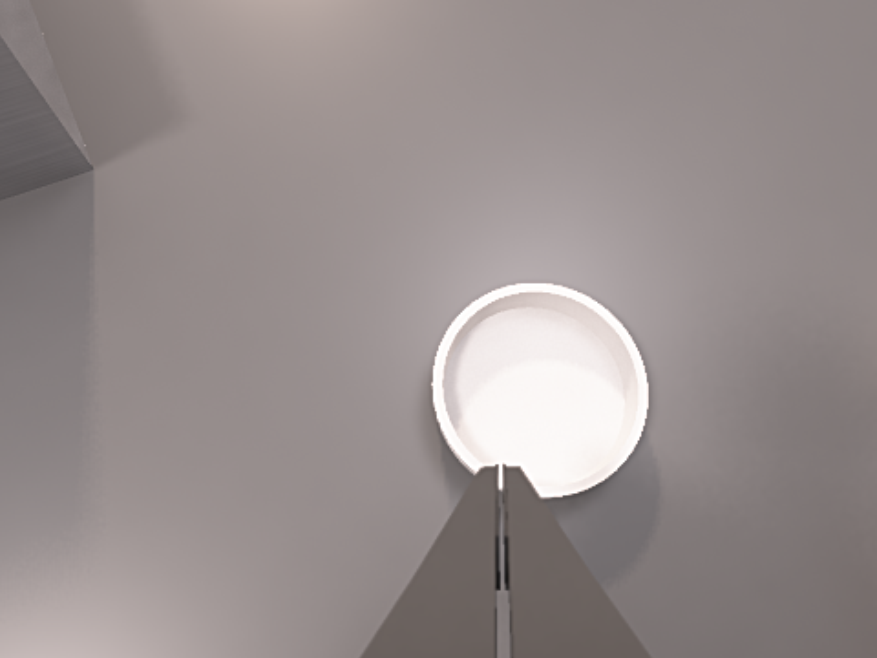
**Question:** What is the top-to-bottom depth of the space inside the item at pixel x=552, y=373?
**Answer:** About 1.0 cm

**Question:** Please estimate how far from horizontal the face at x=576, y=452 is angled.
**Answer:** About 0 degrees

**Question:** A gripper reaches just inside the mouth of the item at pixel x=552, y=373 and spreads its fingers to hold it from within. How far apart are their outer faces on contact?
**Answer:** About 5.3 cm

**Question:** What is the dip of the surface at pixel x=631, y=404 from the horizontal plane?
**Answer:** About 79 degrees

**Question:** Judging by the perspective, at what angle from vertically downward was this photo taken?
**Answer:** About 19 degrees

